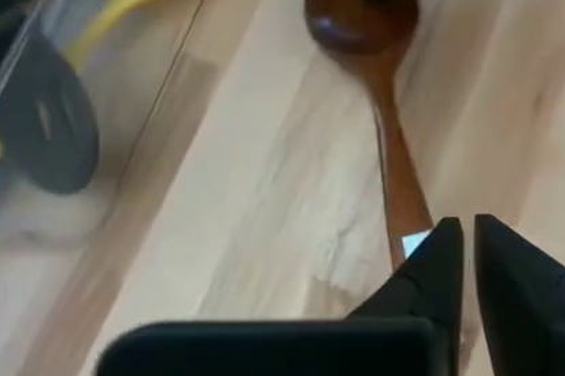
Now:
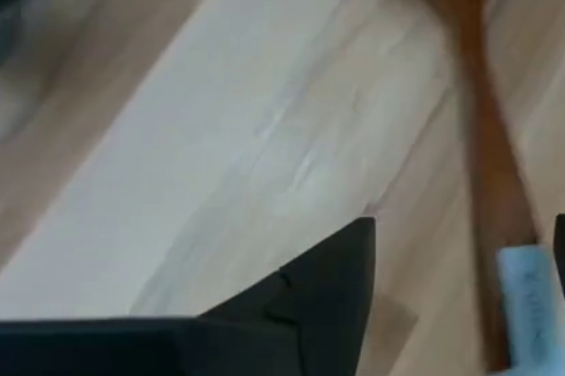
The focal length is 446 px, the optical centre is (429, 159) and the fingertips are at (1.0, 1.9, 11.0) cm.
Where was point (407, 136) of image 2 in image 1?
[361, 175]
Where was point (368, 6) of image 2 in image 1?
[320, 88]
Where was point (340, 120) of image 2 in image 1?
[312, 172]
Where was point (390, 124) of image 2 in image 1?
[347, 169]
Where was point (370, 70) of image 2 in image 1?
[328, 133]
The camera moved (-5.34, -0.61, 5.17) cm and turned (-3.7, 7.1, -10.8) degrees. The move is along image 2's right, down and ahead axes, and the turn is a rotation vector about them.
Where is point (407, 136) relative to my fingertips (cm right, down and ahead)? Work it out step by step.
Same point in image 1: (361, 175)
Lens distortion: small
Without the rotation = (361, 175) rotated by (3.7, -7.1, 10.8) degrees = (304, 128)
Shift in x = 304 - 407 = -103 px
Pixels from centre = 304 - 429 = -125 px
Depth = (focal length × move right - pixels from centre × move ahead) / shift = (446 × (-5.34) - (-125) × 5.17) / (-103) = (-2381.64 - (-646.25)) / (-103) = -1735.39 / (-103) = 16.8 cm
Right of the camera = (x - centre x) × depth / focal length = (407 - 429) × 16.8 / 446 = -0.8 cm
Down from the camera = (y - centre y) × depth / focal length = (136 - 159) × 16.8 / 446 = -0.9 cm
Offset = (right, down, depth) - fingertips = (-0.8, -0.9, 16.8) - (1.0, 1.9, 11.0) = (-1.8, -2.8, 5.8) cm
Would the fingertips close on that exact spot? no
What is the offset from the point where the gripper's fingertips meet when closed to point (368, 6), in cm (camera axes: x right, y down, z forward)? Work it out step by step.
Same point in image 1: (320, 88)
Lens distortion: small
Without the rotation = (320, 88) rotated by (3.7, -7.1, 10.8) degrees = (277, 29)
Shift in x = 277 - 368 = -91 px
Pixels from centre = 277 - 429 = -152 px
Depth = (focal length × move right - pixels from centre × move ahead) / shift = (446 × (-5.34) - (-152) × 5.17) / (-91) = (-2381.64 - (-785.84)) / (-91) = -1595.8 / (-91) = 17.5 cm
Right of the camera = (x - centre x) × depth / focal length = (368 - 429) × 17.5 / 446 = -2.4 cm
Down from the camera = (y - centre y) × depth / focal length = (6 - 159) × 17.5 / 446 = -6.0 cm
Offset = (right, down, depth) - fingertips = (-2.4, -6.0, 17.5) - (1.0, 1.9, 11.0) = (-3.4, -7.9, 6.5) cm
Would the fingertips close on that exact spot? no
